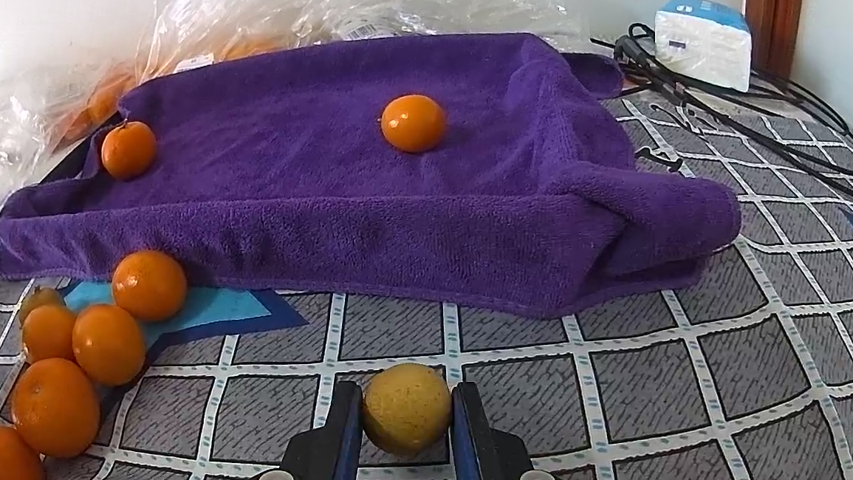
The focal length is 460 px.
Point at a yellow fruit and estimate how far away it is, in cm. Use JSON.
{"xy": [407, 418], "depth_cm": 10.3}
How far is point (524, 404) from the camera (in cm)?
13.4
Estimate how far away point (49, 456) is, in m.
0.132
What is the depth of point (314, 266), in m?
0.173
